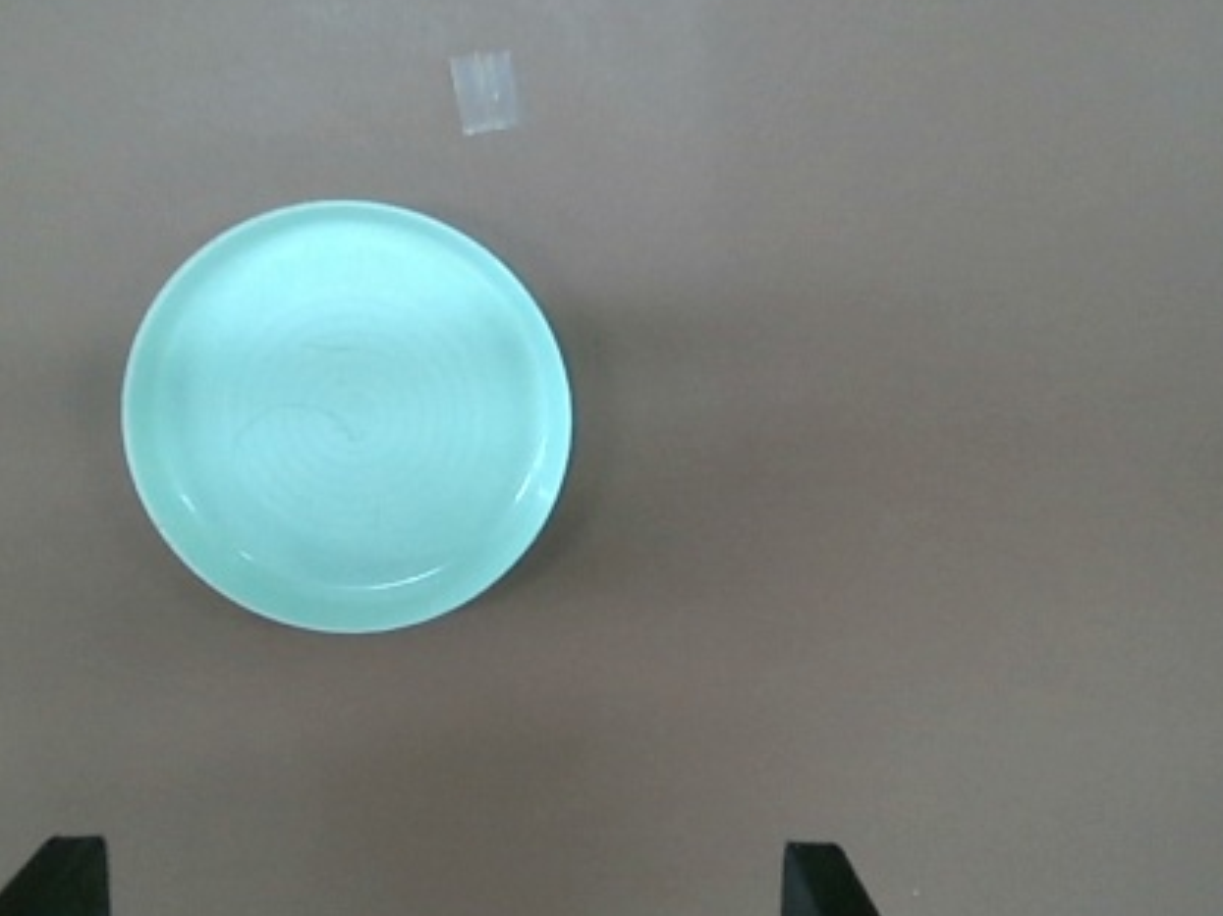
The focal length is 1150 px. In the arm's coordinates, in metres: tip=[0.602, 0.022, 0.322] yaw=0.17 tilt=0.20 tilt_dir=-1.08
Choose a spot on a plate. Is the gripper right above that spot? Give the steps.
Plate: pixel (346, 396)
Where the gripper would land: (444, 367)
Error right in the image ≈ -0.042 m
Error up in the image ≈ -0.011 m
Image right, in the arm's axes = (cos(yaw), sin(yaw)) = (cos(0.17), sin(0.17)) = (0.986, 0.169)
Image up, in the arm's axes = (-sin(yaw), cos(yaw)) = (-0.169, 0.986)
Move = error right × image right + error up × image up = -0.042 × (0.986, 0.169) + (-0.011) × (-0.169, 0.986) = (-0.040, -0.018) m
Target = tip + move = (0.602, 0.022) + (-0.040, -0.018) = (0.562, 0.004) m
Distance to move = √((-0.040)² + (-0.018)²) = 0.044 m
Lined up (within 0.02 m)? 0.044 ≥ 0.02, so no
